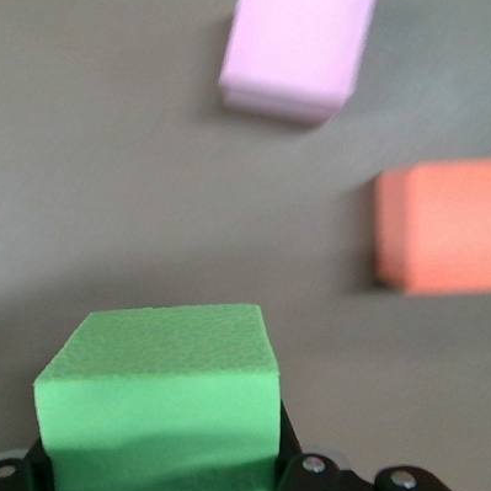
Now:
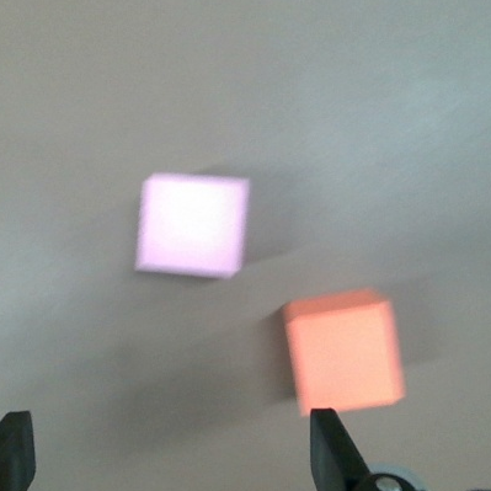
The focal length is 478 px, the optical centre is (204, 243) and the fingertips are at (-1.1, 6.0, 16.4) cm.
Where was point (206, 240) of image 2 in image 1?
[314, 51]
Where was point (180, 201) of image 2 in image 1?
out of view
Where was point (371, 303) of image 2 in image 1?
out of view
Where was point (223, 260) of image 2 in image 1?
[334, 79]
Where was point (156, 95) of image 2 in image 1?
out of view
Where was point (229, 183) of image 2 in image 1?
out of view
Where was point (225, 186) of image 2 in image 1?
out of view
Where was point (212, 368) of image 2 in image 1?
[280, 246]
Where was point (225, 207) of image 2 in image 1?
[345, 8]
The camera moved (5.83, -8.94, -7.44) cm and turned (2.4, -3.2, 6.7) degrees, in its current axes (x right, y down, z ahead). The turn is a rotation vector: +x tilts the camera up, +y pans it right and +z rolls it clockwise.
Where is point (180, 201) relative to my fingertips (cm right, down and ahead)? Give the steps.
Same point in image 1: out of view, so can't triangulate
Estimated depth ≈ 30.2 cm
Right of the camera = (x − centre x) × depth ÷ focal length = (180 − 204) × 30.2 ÷ 478 = -1.5 cm
Down from the camera = (y − centre y) × depth ÷ focal length = (201 − 243) × 30.2 ÷ 478 = -2.7 cm
Offset = (right, down, depth) − fingertips = (-1.5, -2.7, 30.2) − (-1.1, 6.0, 16.4) = (-0.4, -8.7, 13.8) cm
Would the fingertips close on that exact spot? no
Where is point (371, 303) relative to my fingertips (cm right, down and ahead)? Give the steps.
Same point in image 1: out of view, so can't triangulate
Estimated depth ≈ 30.1 cm
Right of the camera = (x − centre x) × depth ÷ focal length = (371 − 204) × 30.1 ÷ 478 = 10.5 cm
Down from the camera = (y − centre y) × depth ÷ focal length = (303 − 243) × 30.1 ÷ 478 = 3.8 cm
Offset = (right, down, depth) − fingertips = (10.5, 3.8, 30.1) − (-1.1, 6.0, 16.4) = (11.6, -2.2, 13.7) cm
Would the fingertips close on that exact spot? no
